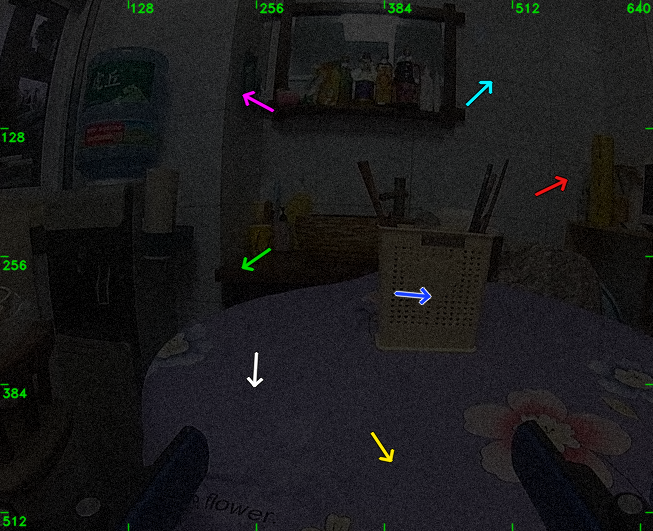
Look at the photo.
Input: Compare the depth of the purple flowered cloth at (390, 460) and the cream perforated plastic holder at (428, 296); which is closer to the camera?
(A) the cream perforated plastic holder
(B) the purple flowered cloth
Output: (B)
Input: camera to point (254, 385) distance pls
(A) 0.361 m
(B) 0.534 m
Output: (A)
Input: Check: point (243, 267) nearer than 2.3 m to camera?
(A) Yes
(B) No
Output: (A)
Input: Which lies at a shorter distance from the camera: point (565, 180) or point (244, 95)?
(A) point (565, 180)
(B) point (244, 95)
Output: (B)
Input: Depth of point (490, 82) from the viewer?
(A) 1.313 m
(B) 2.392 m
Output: (A)
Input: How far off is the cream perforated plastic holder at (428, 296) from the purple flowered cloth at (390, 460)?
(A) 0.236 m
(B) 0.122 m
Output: (A)
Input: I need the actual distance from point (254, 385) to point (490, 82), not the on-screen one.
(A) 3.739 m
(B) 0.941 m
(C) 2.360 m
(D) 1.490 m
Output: (D)
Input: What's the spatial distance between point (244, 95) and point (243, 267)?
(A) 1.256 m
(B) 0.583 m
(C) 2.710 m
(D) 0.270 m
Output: (B)
